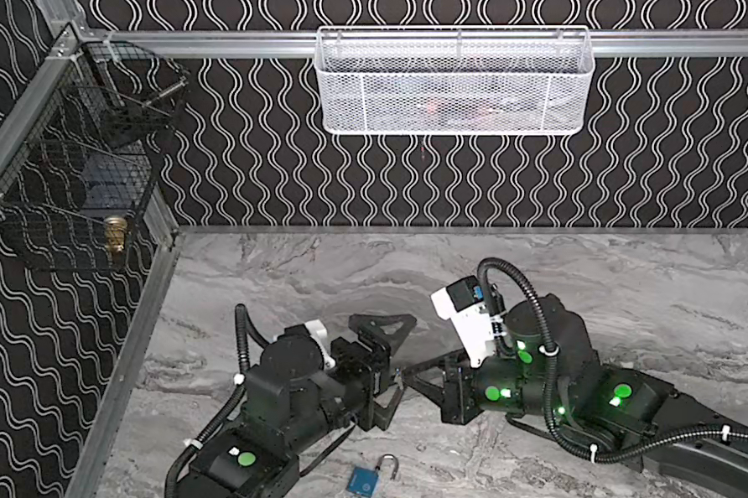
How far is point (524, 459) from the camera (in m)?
0.931
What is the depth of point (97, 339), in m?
1.026
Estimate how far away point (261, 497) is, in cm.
56.6
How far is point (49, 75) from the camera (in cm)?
86.8
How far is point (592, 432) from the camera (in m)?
0.552
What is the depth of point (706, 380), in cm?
102.2
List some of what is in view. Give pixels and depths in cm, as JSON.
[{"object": "blue padlock", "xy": [363, 482], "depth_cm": 90.2}, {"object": "white wire basket", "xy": [529, 87], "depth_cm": 95.8}, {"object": "black wire basket", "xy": [73, 192], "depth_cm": 94.5}]
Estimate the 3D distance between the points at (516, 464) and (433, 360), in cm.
33.8
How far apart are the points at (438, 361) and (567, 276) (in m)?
0.561
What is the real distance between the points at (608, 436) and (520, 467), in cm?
39.8
